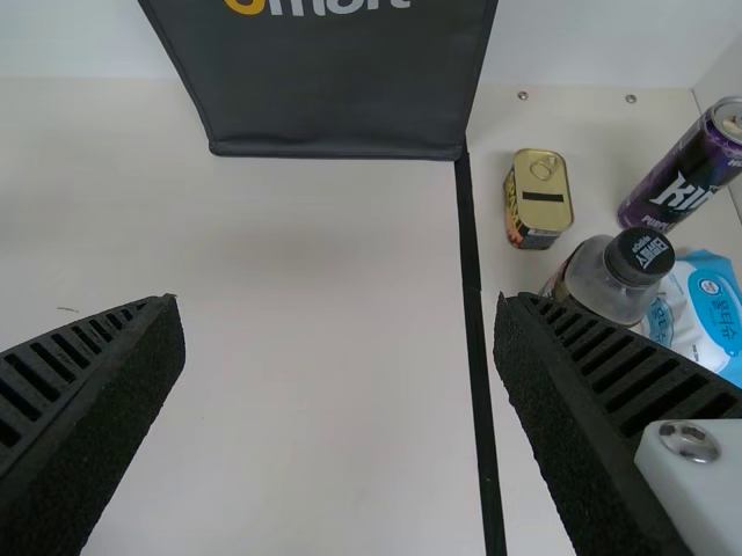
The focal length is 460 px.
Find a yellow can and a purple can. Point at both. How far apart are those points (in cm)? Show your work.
Yellow can: pixel (540, 191), depth ≈ 47.4 cm
Purple can: pixel (684, 174), depth ≈ 41.6 cm
Difference in the image plane ≈ 11.3 cm
Depth difference = 47.4 - 41.6 = 5.8 cm
Straight-line distance = √(difference in the image plane² + depth difference²) = √(11.3² + 5.8²) = 12.7 cm
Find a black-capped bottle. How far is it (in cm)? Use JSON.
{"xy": [615, 279], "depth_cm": 31.8}
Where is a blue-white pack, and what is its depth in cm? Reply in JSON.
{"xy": [705, 315], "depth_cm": 41.3}
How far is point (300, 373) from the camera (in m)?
0.437
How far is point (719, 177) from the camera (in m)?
0.399
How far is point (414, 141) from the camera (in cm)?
52.5
